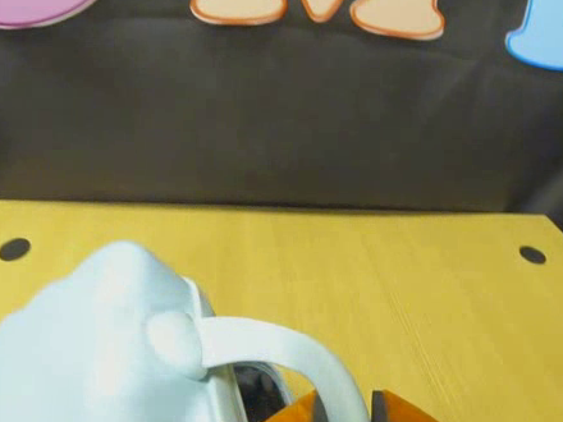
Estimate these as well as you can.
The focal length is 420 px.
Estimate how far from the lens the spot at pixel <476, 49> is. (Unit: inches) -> 20.0
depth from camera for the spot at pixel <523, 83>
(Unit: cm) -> 54.9
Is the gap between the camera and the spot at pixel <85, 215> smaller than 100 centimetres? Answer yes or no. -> Yes.
